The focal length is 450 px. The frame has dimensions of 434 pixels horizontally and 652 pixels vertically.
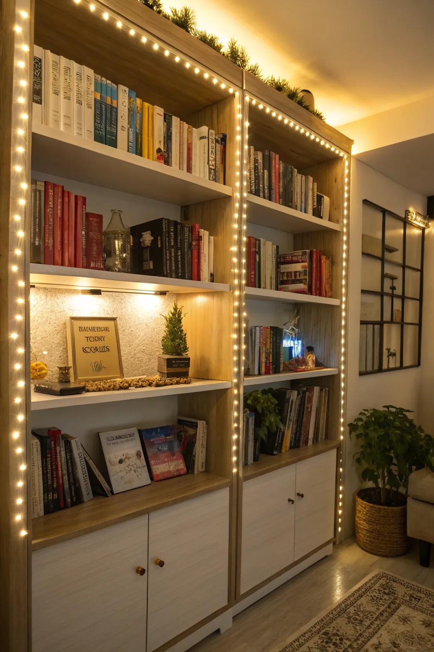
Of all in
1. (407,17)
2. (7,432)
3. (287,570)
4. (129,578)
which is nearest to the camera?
(7,432)

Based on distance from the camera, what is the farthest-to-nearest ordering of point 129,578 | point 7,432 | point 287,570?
point 287,570 > point 129,578 > point 7,432

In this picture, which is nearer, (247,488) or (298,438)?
(247,488)

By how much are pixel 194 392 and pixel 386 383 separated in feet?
6.15

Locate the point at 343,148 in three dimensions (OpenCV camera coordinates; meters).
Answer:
(0.72, -1.02, 2.61)

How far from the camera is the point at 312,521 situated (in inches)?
95.7

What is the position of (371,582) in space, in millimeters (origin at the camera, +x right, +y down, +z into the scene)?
(779, 1295, 2299)

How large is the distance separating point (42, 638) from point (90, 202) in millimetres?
1465

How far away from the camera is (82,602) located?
142 cm

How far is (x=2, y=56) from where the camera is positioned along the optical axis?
127cm

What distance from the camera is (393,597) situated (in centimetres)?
218

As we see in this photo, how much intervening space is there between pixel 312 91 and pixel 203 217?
1.07 metres

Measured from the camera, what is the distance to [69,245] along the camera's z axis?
143cm

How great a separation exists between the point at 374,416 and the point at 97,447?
169cm

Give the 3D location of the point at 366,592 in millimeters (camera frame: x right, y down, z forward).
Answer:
(727, 1294, 2213)

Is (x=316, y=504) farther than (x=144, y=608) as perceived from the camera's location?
Yes

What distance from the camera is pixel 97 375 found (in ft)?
5.49

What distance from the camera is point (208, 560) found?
1824 mm

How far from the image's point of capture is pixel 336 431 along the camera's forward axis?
8.71 ft

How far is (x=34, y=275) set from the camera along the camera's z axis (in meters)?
1.45

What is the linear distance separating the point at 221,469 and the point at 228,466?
0.16 ft

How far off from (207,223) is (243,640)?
1755mm

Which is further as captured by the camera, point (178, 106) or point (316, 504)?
point (316, 504)
